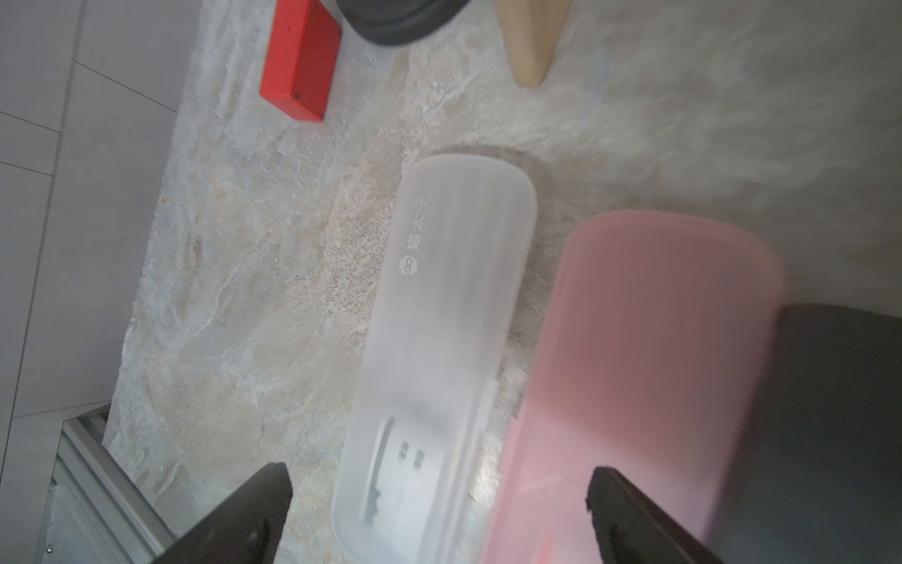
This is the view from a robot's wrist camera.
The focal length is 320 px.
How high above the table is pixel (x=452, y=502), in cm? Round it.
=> 0 cm
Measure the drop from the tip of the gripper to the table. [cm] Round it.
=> 8 cm
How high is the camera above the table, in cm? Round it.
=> 16 cm
